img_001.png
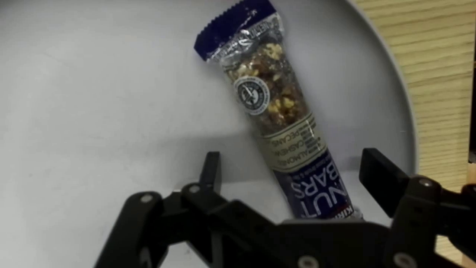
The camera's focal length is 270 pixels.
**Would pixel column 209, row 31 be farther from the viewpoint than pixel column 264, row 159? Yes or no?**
No

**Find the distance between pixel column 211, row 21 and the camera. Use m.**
About 0.140 m

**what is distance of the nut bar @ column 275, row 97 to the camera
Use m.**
About 0.138 m

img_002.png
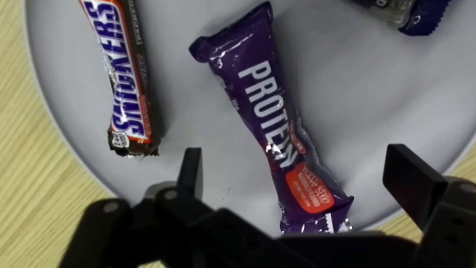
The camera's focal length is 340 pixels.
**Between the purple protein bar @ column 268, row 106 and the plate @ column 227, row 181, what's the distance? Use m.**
About 0.074 m

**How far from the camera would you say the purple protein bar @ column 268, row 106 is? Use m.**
About 0.179 m

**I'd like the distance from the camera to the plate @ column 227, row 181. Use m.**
About 0.231 m

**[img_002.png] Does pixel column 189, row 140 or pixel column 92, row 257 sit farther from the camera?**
Pixel column 189, row 140

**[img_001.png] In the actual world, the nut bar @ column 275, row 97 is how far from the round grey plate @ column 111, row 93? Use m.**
About 0.088 m

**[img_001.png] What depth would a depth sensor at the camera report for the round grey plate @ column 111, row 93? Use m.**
About 0.147 m

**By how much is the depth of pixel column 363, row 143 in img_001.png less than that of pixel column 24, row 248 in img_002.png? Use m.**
0.110 m

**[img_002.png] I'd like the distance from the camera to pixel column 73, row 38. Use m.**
About 0.204 m

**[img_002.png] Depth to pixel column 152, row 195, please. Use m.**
About 0.121 m

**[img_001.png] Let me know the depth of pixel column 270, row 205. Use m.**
About 0.173 m

